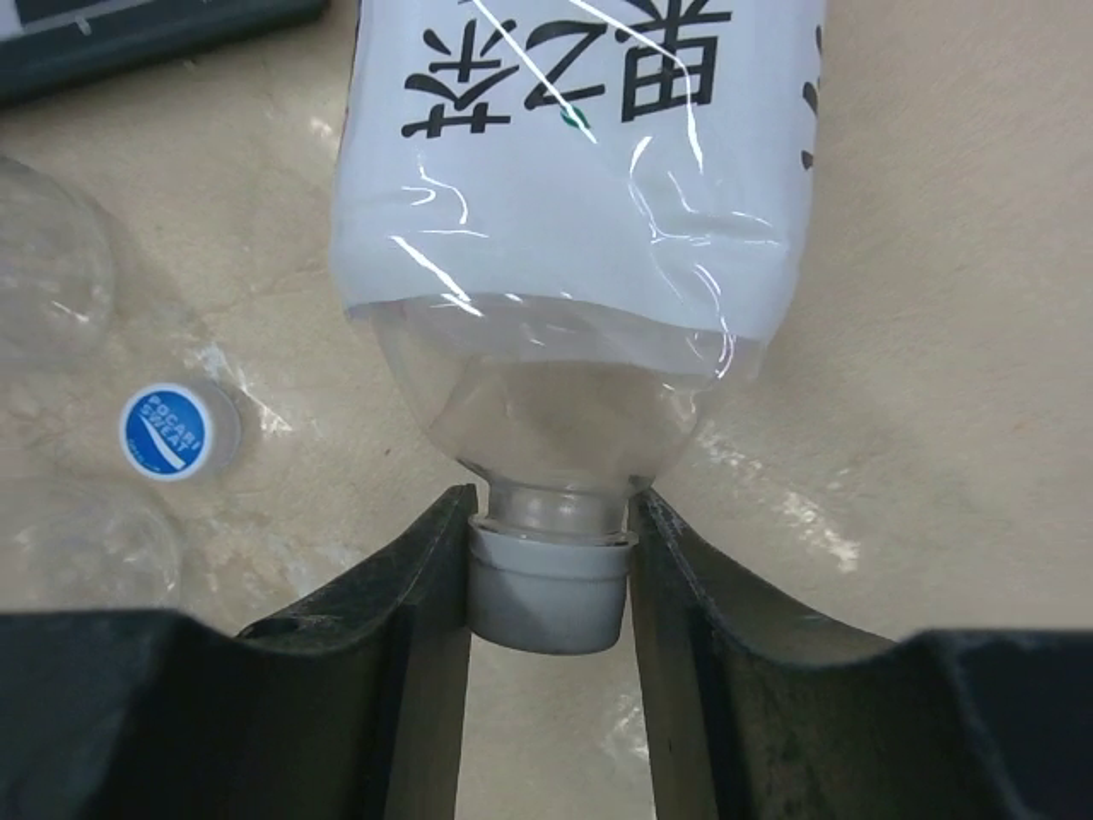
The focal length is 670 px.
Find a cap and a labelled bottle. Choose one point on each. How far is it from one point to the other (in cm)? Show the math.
Cap: pixel (549, 598), depth ≈ 11.3 cm
Labelled bottle: pixel (567, 263), depth ≈ 9.8 cm
Gap in the image plane ≈ 5.3 cm
Depth gap = 11.3 - 9.8 = 1.5 cm
Straight-line distance = sqrt(gap in the image plane^2 + depth gap^2) = sqrt(5.3^2 + 1.5^2) = 5.5 cm
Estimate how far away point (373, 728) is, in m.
0.064
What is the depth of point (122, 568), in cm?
21.1
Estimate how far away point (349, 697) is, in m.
0.057
